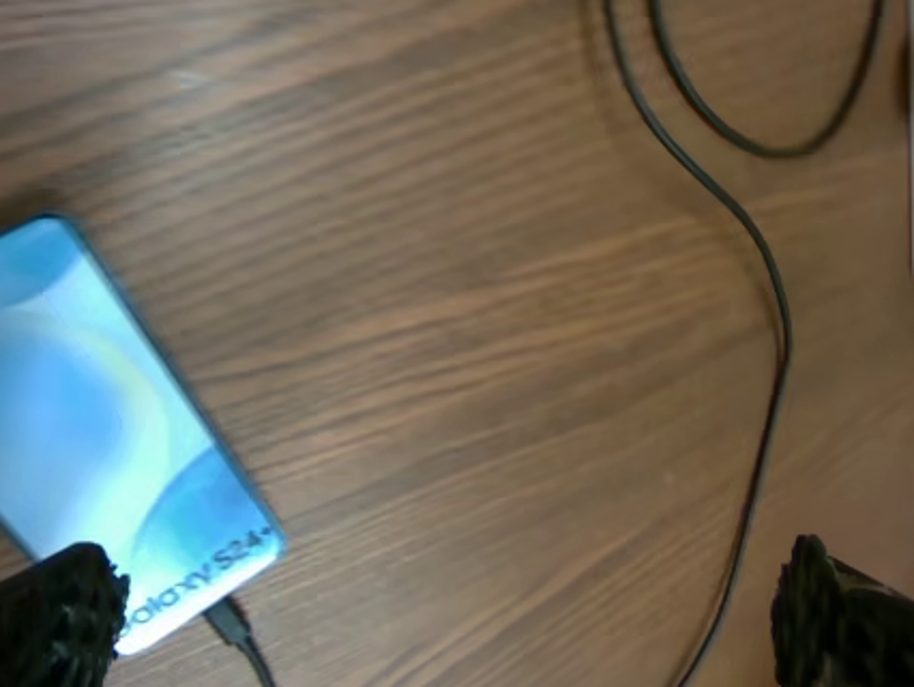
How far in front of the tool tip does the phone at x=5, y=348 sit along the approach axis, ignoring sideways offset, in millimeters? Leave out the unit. 132
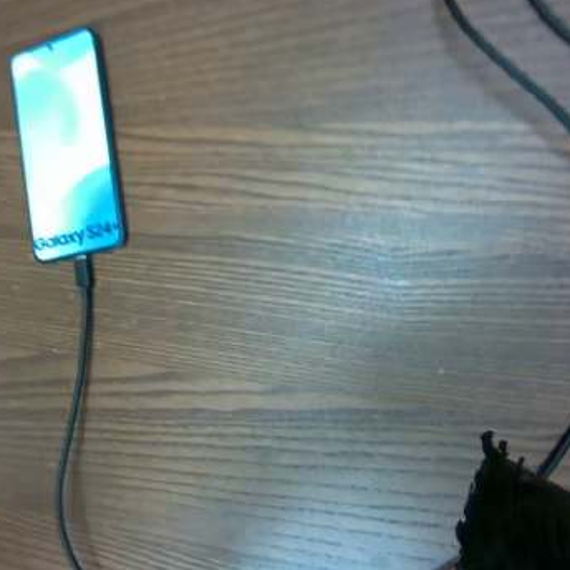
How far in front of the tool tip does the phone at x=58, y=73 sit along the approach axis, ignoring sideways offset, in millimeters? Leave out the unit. 342
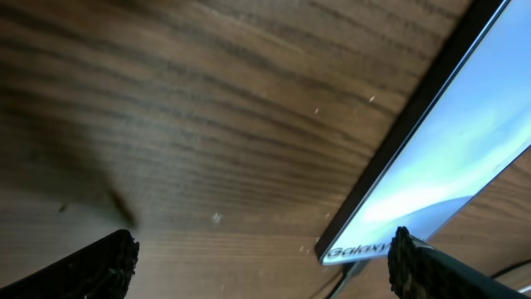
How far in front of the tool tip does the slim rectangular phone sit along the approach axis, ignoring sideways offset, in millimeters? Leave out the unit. 28
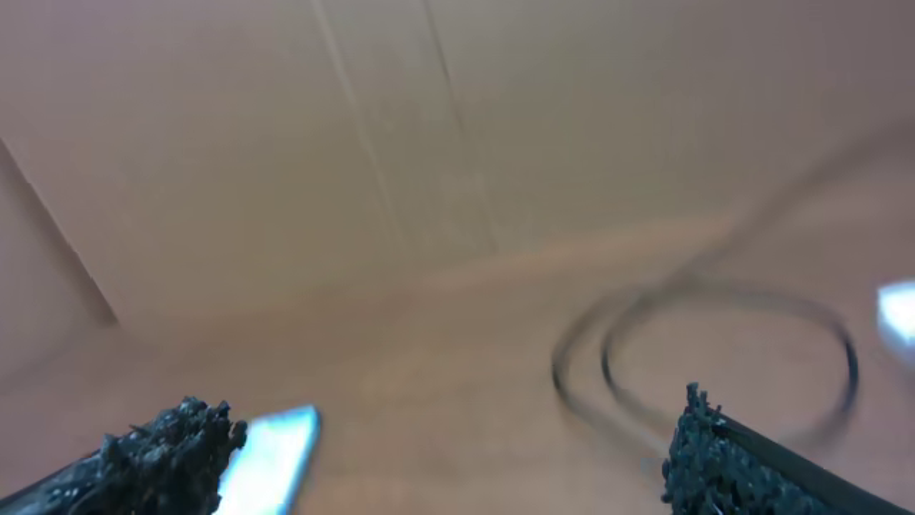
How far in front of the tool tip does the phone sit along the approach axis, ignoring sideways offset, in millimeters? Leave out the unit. 201
